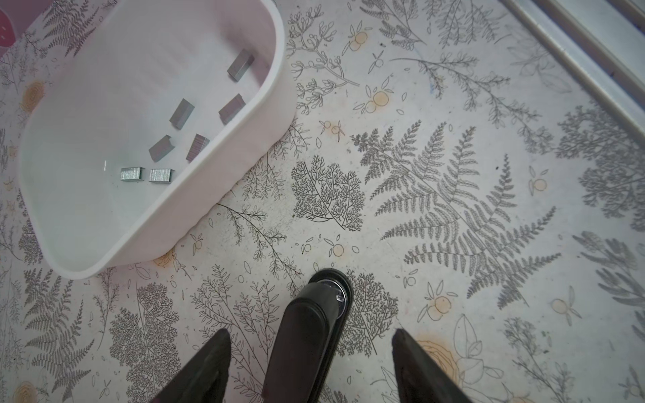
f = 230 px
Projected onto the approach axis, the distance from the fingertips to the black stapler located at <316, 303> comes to 2.9 cm.
